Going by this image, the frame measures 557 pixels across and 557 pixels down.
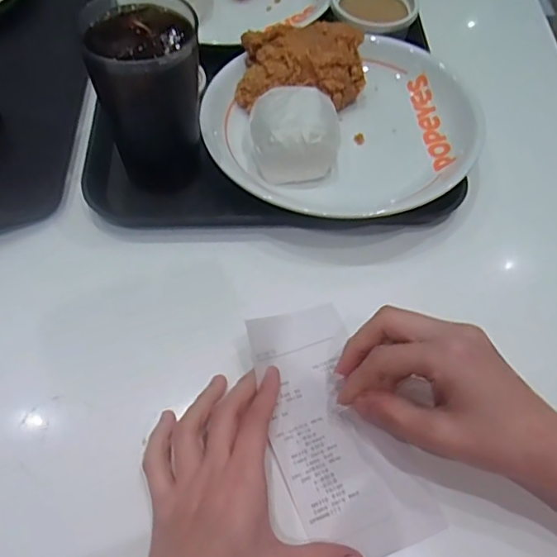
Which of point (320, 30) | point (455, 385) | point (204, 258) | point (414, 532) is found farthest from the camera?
point (320, 30)

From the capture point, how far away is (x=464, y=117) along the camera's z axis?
447 millimetres

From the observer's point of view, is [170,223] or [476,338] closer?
[476,338]

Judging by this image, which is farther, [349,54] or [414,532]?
[349,54]

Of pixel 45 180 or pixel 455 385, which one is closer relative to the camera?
pixel 455 385

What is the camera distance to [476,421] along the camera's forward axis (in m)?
0.29

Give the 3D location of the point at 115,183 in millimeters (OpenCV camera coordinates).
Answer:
(-130, -75, 441)

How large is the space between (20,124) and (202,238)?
0.659 feet

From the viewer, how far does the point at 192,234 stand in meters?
0.42

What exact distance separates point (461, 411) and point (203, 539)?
146 mm

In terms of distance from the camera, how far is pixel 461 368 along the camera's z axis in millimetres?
287

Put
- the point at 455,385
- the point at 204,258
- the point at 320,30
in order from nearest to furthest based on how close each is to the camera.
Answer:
the point at 455,385
the point at 204,258
the point at 320,30

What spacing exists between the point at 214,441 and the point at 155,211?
0.19 metres

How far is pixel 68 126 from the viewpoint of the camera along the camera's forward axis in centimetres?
47.2

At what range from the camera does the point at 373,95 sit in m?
0.49

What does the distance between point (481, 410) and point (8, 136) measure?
0.42 m

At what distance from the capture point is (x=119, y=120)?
36.8 cm

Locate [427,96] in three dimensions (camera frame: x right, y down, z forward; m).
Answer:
(0.129, -0.157, 0.478)

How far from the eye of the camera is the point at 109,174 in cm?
44.4

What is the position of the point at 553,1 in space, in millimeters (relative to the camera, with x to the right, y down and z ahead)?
(973, -982, 1962)

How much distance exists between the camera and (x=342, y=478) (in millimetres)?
332

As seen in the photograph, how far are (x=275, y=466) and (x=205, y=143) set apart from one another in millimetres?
240

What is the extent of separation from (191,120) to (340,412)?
22.9 centimetres
